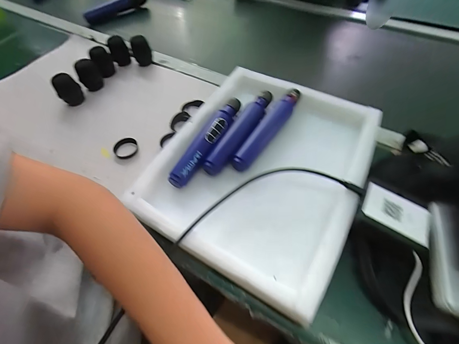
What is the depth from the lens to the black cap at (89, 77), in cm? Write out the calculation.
Edge pixels: (79, 59), (97, 90)
Real span across the view ≈ 8.2 cm
Apparent span = √((97 - 79)² + (90 - 59)²) = 36 px
Focal length ≈ 230 px
Depth = focal length · real span / apparent span = 230 · 8.2 / 36 = 52.4 cm
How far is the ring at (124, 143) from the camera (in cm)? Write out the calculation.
Edge pixels: (112, 148), (138, 148)
Real span across the view ≈ 4.8 cm
Apparent span = 138 - 112 = 26 px
Depth = focal length · real span / apparent span = 230 · 4.8 / 26 = 42.5 cm
